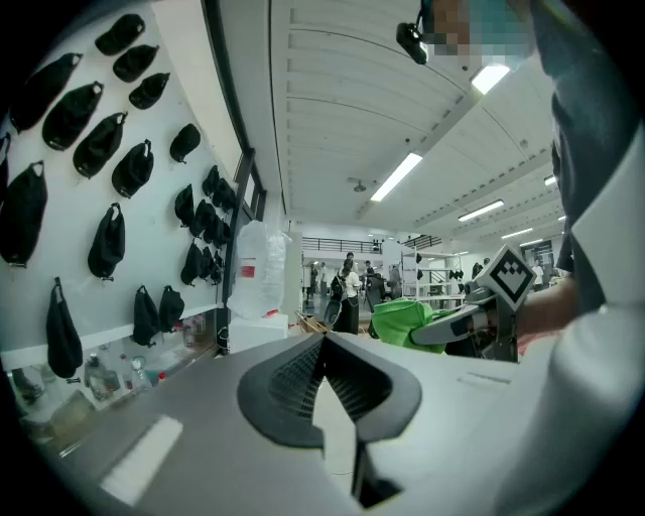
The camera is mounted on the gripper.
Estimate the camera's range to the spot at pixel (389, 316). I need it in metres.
Its depth is about 0.202 metres.
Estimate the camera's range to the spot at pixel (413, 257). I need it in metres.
Its depth is about 3.722 metres.
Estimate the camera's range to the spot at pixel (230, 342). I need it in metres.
Its depth is about 0.605 metres.
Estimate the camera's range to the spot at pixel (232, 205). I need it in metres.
Its depth is about 1.264 metres.
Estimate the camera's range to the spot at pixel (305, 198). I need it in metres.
Its depth is about 3.265 metres.
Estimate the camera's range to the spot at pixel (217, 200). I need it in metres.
Its depth is about 1.052 metres.
